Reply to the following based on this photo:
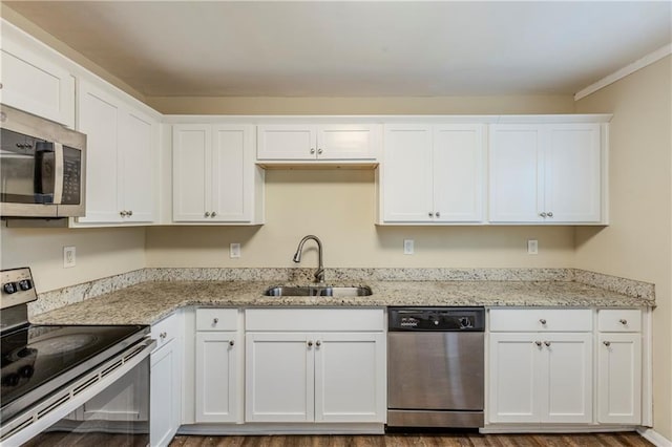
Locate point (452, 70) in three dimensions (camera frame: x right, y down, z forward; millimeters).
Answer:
(817, -1075, 2303)

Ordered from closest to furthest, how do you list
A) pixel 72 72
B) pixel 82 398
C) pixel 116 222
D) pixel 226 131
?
pixel 82 398 → pixel 72 72 → pixel 116 222 → pixel 226 131

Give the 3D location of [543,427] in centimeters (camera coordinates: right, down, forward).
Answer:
(137, 135, 216)

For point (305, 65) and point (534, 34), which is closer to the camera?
point (534, 34)

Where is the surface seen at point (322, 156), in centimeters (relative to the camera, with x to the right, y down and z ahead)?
(-10, -50, 245)

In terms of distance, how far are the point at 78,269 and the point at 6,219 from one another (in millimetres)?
557

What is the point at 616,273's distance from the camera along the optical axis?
7.70 feet

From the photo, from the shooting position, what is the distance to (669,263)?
77.7 inches

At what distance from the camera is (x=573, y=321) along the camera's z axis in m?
2.13

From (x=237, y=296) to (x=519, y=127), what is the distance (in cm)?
237

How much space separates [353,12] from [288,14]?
333mm

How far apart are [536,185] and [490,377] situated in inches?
55.7

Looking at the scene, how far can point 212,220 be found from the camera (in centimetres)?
247

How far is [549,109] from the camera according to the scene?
9.10ft

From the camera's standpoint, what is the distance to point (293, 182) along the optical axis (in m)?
2.79

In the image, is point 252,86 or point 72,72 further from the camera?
point 252,86

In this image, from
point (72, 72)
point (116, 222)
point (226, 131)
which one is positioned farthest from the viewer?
point (226, 131)

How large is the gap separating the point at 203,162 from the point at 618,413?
3311mm

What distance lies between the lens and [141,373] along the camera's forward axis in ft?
5.27

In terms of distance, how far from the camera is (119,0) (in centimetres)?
158

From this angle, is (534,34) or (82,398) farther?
(534,34)

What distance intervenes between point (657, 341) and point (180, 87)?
150 inches

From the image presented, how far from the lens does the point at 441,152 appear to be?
246cm
